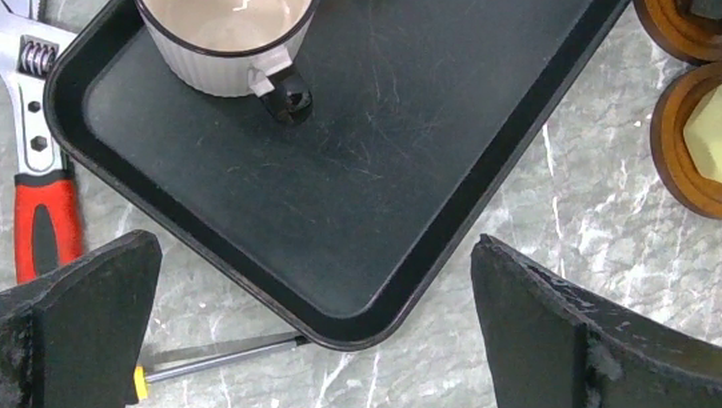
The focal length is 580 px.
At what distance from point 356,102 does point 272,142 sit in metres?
0.06

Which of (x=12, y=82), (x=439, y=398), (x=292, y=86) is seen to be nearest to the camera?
(x=292, y=86)

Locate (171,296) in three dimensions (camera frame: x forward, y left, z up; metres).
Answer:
(0.332, 0.110, -0.054)

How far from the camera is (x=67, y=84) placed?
309mm

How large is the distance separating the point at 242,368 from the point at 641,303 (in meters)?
0.26

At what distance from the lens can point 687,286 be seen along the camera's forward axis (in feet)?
1.32

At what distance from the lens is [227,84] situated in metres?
0.29

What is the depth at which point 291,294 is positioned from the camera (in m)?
0.34

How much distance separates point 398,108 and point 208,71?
13.3 cm

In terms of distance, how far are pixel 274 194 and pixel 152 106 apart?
88 mm

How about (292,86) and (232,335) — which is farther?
(232,335)

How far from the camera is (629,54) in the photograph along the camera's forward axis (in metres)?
0.40

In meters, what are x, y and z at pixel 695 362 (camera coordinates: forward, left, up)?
(0.073, -0.041, -0.019)

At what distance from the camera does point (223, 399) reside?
1.101 ft

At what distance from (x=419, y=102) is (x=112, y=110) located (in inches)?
7.33

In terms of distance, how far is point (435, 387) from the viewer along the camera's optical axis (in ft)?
1.19

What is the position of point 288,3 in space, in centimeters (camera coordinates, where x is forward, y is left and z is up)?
(31.0, 4.0, 11.0)

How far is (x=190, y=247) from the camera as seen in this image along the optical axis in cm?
33.5

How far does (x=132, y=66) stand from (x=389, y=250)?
0.620 ft

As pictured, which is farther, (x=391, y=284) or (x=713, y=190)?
(x=713, y=190)

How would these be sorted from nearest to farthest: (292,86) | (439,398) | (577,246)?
(292,86) < (439,398) < (577,246)

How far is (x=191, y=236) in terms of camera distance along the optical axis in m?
0.31

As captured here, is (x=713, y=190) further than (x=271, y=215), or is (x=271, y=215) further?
(x=713, y=190)
